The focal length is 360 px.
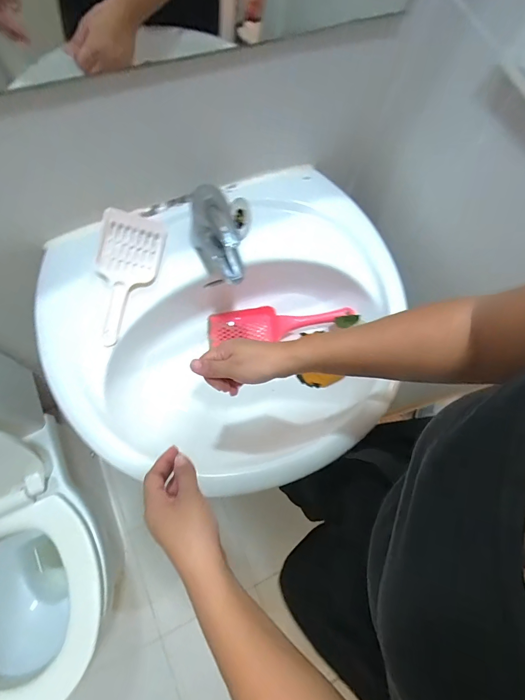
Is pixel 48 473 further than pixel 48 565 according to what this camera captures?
No

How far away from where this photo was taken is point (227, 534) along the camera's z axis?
119.9 centimetres

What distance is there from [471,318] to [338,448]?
246 millimetres

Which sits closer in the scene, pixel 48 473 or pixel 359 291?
pixel 359 291

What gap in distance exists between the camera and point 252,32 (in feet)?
4.959

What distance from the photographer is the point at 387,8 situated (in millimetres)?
605

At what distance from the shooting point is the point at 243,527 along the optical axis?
121.7cm

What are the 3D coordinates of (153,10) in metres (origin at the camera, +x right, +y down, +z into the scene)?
(-0.229, -0.713, 0.750)

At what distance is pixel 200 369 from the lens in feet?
1.382

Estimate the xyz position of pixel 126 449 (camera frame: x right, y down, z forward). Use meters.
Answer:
(-0.180, 0.131, 0.471)

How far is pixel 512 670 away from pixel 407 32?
0.644m

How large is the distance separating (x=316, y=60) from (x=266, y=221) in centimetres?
21.4

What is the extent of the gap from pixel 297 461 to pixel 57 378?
35.0 cm

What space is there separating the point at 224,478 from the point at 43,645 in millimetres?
766

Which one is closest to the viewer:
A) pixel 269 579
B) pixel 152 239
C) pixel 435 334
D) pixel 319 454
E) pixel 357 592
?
pixel 435 334

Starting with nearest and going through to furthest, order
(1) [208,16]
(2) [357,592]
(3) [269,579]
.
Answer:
(1) [208,16] < (2) [357,592] < (3) [269,579]

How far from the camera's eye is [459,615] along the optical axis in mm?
197

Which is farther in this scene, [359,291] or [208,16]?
[208,16]

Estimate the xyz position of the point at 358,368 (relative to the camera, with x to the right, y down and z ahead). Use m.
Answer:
(0.108, 0.021, 0.402)

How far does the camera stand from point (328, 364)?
39.8cm

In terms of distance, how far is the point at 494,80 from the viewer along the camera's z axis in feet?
1.330

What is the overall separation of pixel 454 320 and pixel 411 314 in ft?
0.147

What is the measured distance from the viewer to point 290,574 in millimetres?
906
